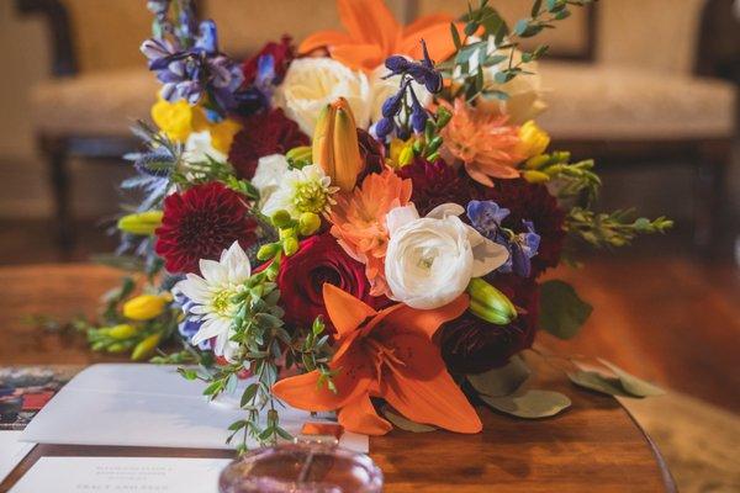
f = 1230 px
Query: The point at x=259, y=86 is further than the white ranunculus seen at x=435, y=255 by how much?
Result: About 12.5 cm.
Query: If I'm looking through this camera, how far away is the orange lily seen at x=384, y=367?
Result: About 74.0 cm.
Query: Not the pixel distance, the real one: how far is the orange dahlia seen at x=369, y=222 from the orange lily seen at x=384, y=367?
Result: About 8.8 cm.
